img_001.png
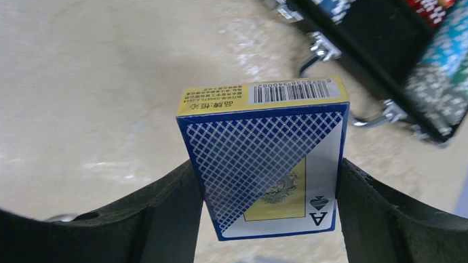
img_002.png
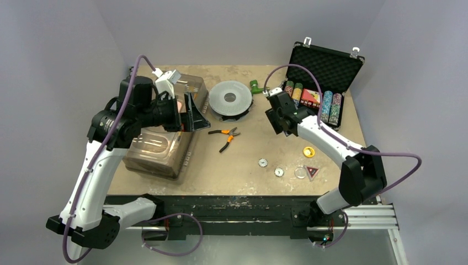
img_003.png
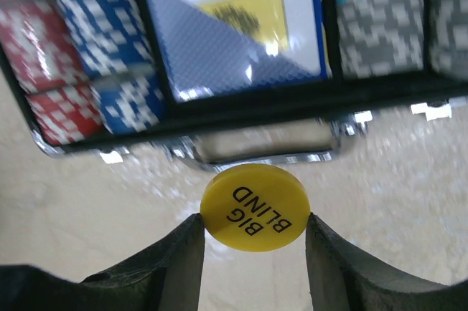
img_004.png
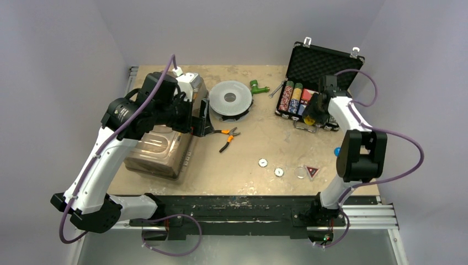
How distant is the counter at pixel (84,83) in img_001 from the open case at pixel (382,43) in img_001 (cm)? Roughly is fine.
26 cm
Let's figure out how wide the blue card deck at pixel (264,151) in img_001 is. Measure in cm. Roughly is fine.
6 cm
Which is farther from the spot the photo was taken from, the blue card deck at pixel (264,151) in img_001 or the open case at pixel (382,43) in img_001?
the open case
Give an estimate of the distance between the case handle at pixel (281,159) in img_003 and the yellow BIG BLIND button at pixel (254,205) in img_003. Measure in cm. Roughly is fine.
8 cm
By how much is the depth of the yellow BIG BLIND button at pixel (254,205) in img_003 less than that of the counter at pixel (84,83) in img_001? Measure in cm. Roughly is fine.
7 cm
